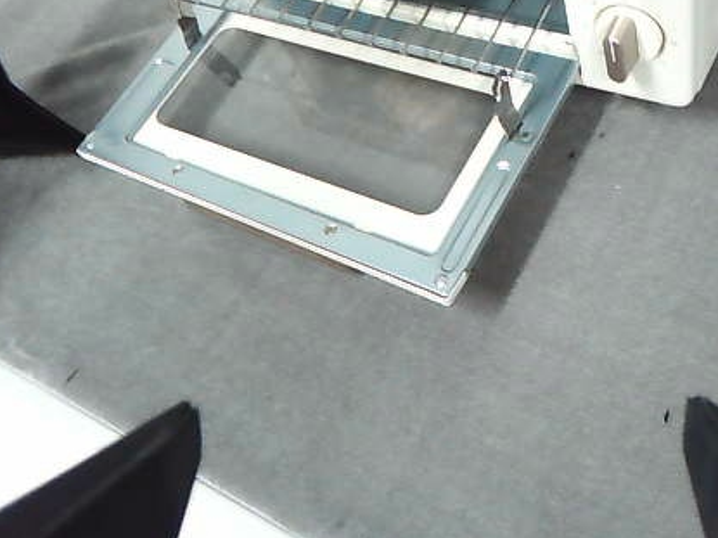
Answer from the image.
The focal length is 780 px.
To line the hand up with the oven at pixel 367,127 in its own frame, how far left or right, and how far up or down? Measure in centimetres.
Left: 5.0 cm; down: 4.9 cm
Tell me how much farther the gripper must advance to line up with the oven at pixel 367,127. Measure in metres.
0.417 m
